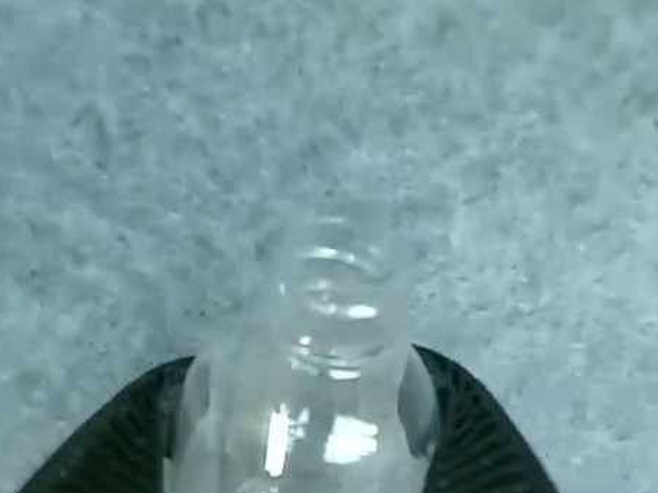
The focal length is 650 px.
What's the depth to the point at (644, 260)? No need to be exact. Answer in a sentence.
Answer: It's roughly 127 millimeters from the lens.
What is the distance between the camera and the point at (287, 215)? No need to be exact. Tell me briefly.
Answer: 120 millimeters or so.
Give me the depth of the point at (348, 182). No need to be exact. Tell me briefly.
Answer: 118 millimeters from the camera.
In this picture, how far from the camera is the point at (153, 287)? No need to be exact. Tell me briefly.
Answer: Estimated at 123 millimeters.
